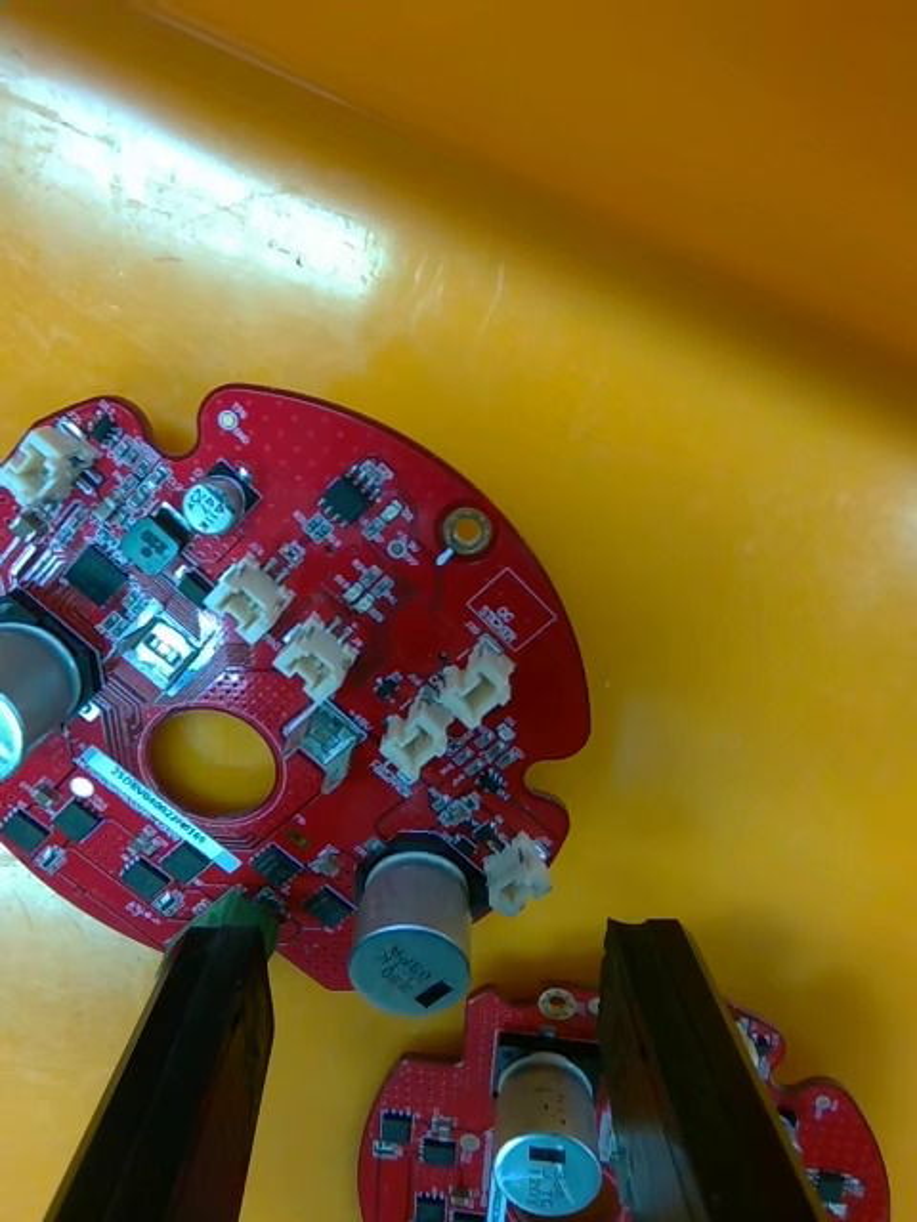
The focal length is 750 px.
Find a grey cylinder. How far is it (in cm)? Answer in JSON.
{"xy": [411, 936], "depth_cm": 10.2}
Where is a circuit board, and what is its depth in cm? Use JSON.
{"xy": [390, 646], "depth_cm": 10.8}
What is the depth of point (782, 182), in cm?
9.9
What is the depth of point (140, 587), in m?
0.10
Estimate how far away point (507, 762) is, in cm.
11.3
